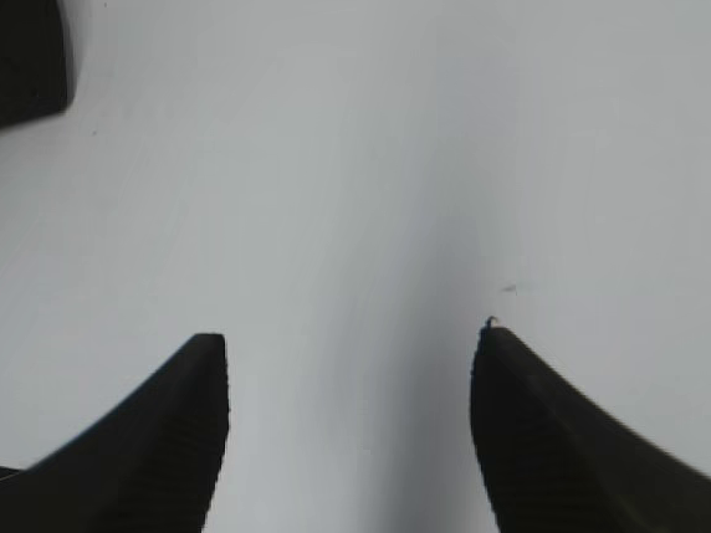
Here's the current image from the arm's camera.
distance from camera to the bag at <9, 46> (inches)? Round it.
Maybe 14 in.
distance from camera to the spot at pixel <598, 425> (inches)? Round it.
Maybe 3 in.
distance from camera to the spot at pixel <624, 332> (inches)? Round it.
Maybe 15 in.
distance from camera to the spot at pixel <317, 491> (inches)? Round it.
Maybe 14 in.
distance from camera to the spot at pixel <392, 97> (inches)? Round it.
Maybe 16 in.
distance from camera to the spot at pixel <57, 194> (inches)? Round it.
Maybe 16 in.
